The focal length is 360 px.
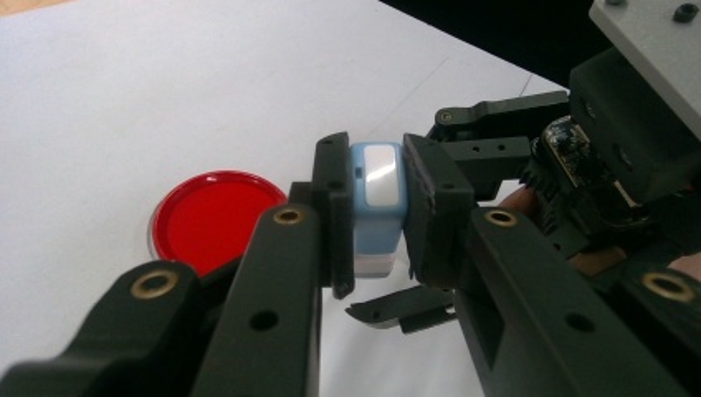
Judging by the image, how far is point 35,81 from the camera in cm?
25.0

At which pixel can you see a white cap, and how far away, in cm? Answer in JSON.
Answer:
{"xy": [377, 205], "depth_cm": 10.3}

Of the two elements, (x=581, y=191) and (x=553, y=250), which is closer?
(x=553, y=250)

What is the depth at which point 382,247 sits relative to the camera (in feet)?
0.372

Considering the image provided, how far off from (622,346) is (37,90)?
336 mm

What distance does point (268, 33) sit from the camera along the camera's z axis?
0.359m

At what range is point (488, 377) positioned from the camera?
0.071 meters

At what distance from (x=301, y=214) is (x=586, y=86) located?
10.6 cm

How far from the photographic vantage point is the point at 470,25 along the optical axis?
58.7 centimetres

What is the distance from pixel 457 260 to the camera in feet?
0.292

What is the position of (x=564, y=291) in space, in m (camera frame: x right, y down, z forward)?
(0.035, 0.015, 0.058)

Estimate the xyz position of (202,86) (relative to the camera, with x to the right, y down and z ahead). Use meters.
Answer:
(-0.119, -0.090, 0.287)

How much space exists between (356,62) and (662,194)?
300 mm

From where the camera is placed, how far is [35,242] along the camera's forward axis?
18.4cm

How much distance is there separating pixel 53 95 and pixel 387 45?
12.14 inches

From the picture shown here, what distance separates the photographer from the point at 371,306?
133 millimetres

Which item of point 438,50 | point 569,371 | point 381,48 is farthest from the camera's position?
point 438,50

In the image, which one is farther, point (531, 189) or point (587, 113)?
point (531, 189)
